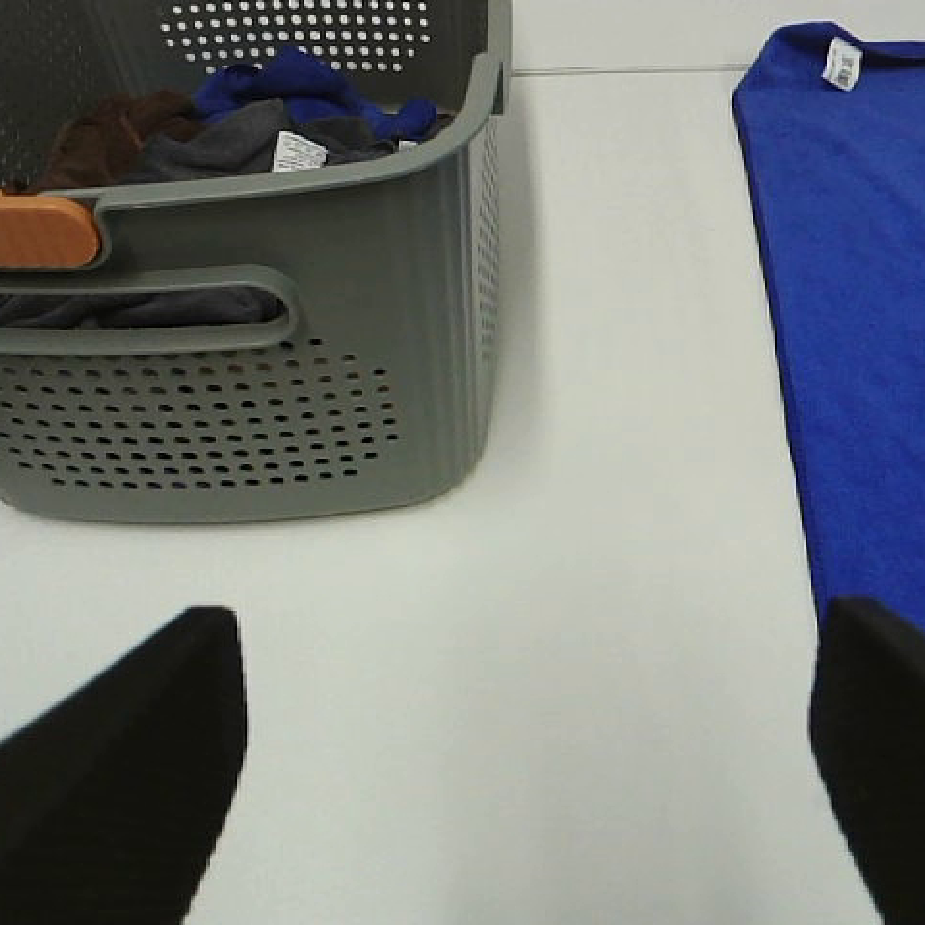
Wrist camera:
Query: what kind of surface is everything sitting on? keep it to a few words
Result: a plain, smooth white surface
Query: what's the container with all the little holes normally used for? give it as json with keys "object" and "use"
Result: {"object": "laundry basket", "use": "holding and carrying clothes or towels"}
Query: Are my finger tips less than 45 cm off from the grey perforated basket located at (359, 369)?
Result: Yes
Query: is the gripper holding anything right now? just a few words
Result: no, nothing between its jaws
